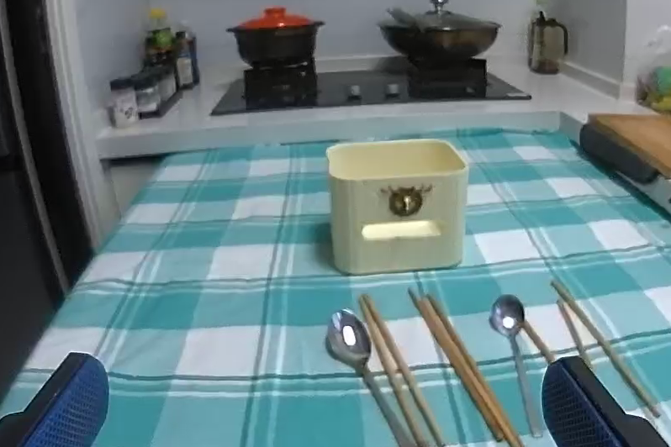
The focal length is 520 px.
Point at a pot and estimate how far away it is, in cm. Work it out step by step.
Position in the image: (272, 40)
Endpoints: (235, 39), (315, 35)
Apparent span = √((315 − 235)² + (39 − 35)²) = 80 px
True span ≈ 19.8 cm
Depth = focal length × true span / apparent span = 520 × 19.8 / 80 = 128.7 cm
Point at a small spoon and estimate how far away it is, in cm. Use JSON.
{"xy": [347, 336], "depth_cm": 48.0}
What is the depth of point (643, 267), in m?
0.57
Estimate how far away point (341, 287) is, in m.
0.59
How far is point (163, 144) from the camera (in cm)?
105.6
